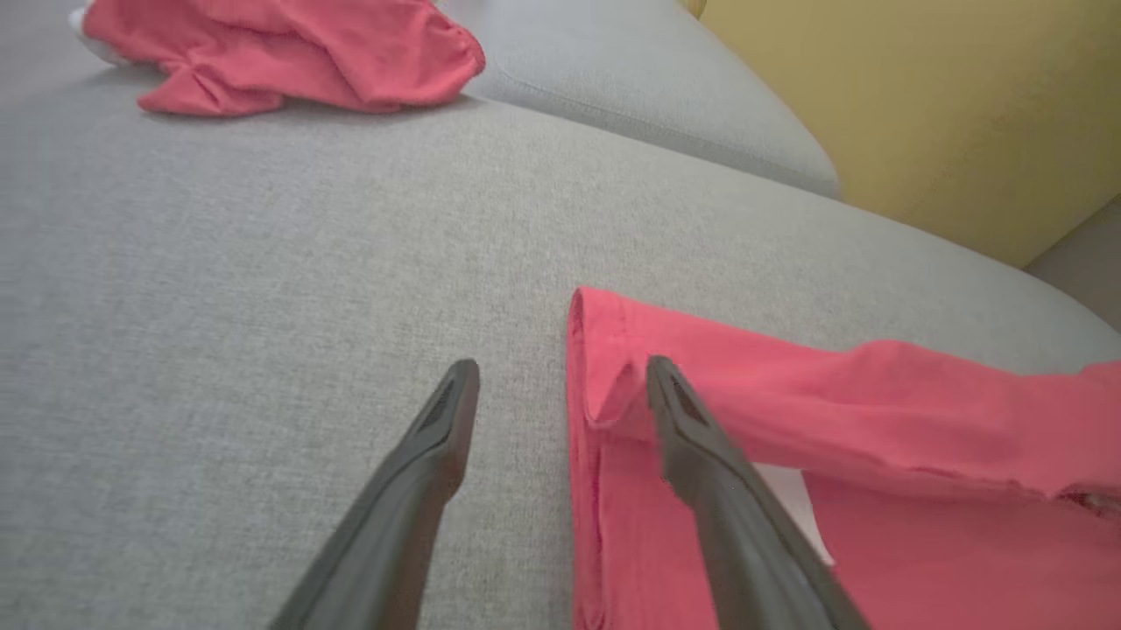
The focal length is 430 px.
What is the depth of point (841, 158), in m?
0.680
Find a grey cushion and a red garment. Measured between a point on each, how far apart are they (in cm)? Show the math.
Grey cushion: at (263, 263), depth ≈ 16.4 cm
Red garment: at (368, 55), depth ≈ 25.4 cm
Gap in the image plane ≈ 14.2 cm
Depth gap = 25.4 - 16.4 = 9.0 cm
Total distance = √(gap in the image plane² + depth gap²) = √(14.2² + 9.0²) = 16.8 cm
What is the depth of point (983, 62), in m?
0.496
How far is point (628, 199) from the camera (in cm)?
26.8
